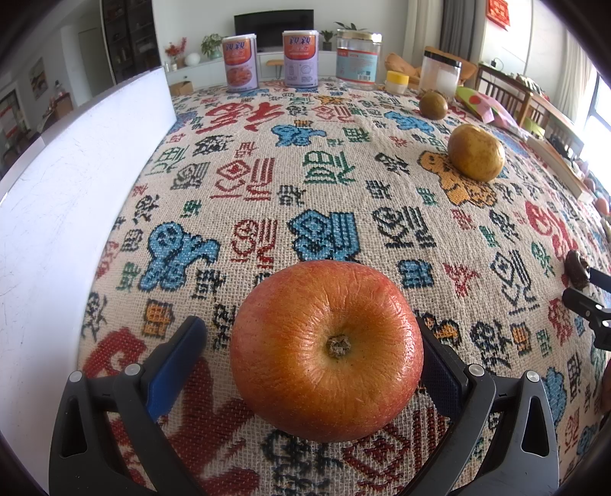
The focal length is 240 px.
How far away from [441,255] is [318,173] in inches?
4.50

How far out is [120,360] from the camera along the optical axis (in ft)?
0.307

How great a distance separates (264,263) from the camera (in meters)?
0.133

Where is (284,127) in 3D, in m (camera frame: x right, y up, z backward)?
(-0.020, 0.144, -0.243)

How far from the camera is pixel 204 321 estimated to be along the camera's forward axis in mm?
107

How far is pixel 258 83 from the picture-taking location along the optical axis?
0.367 m

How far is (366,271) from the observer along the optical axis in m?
0.082

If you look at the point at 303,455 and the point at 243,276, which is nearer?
the point at 303,455

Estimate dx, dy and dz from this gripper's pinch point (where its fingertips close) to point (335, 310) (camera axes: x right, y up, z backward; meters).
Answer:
(0.011, 0.017, 0.059)

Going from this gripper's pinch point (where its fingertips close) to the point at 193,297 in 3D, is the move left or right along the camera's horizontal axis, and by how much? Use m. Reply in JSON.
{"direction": "left", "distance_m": 0.060}

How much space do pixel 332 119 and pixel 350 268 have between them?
9.62 inches

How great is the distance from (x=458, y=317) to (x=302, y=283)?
0.319 ft

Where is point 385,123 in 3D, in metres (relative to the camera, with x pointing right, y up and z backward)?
(0.108, 0.167, -0.258)

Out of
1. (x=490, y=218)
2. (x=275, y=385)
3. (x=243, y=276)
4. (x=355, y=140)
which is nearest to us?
(x=275, y=385)

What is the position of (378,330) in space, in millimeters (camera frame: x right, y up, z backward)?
(24, -25, -69)

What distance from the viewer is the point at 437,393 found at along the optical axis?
6.8 centimetres

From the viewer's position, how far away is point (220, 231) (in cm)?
14.8

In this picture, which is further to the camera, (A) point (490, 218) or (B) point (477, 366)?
(A) point (490, 218)

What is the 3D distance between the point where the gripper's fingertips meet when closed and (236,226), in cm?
7.0

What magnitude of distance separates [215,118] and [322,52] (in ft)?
8.230

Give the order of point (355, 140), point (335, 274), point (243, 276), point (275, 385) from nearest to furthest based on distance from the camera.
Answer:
1. point (275, 385)
2. point (335, 274)
3. point (243, 276)
4. point (355, 140)

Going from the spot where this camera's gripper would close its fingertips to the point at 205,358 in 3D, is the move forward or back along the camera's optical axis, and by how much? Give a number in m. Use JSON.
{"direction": "back", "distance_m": 0.030}

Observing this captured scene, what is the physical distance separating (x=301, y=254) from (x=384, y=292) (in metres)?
0.068

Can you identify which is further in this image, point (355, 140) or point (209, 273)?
point (355, 140)

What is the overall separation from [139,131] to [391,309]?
0.282m

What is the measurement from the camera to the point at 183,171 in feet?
0.639

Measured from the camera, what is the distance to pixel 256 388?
6.0 cm
